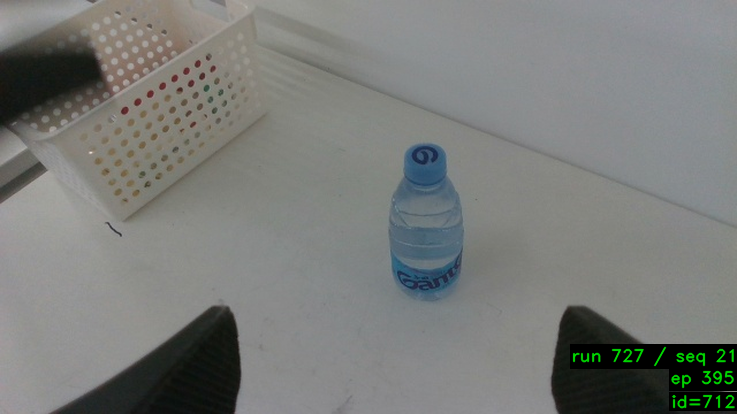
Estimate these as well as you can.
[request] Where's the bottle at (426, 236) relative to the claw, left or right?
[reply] right
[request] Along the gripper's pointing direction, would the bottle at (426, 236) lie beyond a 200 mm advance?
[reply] Yes
